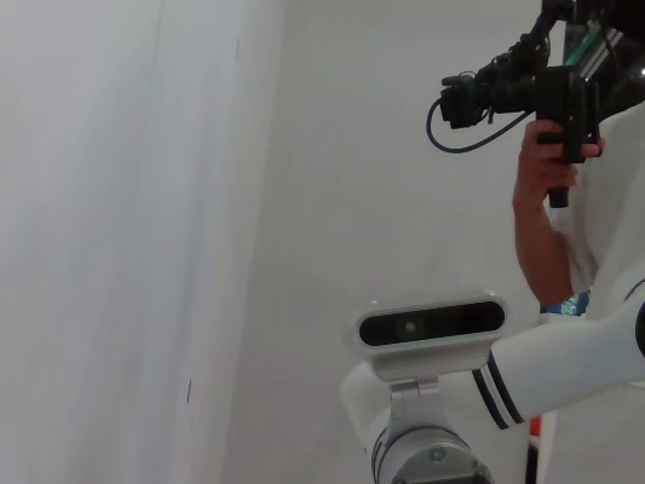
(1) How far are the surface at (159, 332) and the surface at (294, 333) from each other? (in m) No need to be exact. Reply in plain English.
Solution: The vector from the surface at (159, 332) to the surface at (294, 333) has a length of 0.66m.
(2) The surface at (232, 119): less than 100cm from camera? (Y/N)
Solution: N
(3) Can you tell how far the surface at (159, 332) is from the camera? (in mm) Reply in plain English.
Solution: Relative to the camera, the surface at (159, 332) sits at a depth of 1165mm.
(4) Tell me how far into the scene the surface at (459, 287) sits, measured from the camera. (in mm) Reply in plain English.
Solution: Seen from the camera, the surface at (459, 287) lies at a depth of 1790mm.
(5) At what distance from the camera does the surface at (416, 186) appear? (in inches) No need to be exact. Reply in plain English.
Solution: From where the picture was taken, the surface at (416, 186) is about 71in away.
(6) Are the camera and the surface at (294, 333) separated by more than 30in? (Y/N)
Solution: Y
